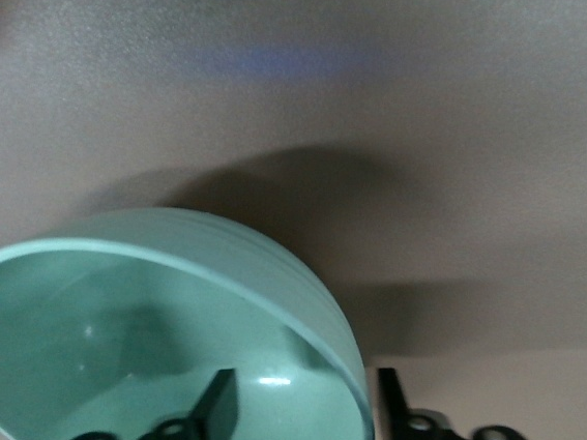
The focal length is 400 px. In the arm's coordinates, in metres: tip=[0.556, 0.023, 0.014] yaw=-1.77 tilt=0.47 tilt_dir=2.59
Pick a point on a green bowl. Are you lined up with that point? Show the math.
Green bowl: pixel (127, 304)
Going straight down, the gripper lands at: (307, 384)
Gap right in the image: about -0.073 m
Gap up in the image: about 0.030 m
Image right, in the arm's axes = (cos(yaw), sin(yaw)) = (cos(-1.77), sin(-1.77)) = (-0.198, -0.980)
Image up, in the arm's axes = (-sin(yaw), cos(yaw)) = (0.980, -0.198)
Move = gap right * image right + gap up * image up = -0.073 * (-0.198, -0.980) + 0.030 * (0.980, -0.198) = (0.044, 0.066) m
Target = tip + move = (0.556, 0.023) + (0.044, 0.066) = (0.600, 0.089) m
Length of the move = sqrt(0.044^2 + 0.066^2) = 0.079 m
Lined up (within 0.02 m)? 0.079 >= 0.02, so no
